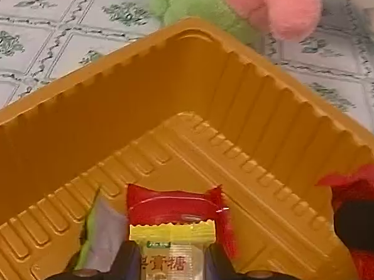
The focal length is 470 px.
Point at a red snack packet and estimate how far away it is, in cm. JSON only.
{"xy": [172, 207], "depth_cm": 26.8}
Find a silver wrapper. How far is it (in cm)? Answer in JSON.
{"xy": [102, 242], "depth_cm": 25.5}
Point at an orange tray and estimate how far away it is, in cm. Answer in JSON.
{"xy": [11, 144], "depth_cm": 26.8}
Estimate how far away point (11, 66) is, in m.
0.392
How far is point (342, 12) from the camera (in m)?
0.525
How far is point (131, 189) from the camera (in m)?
0.286
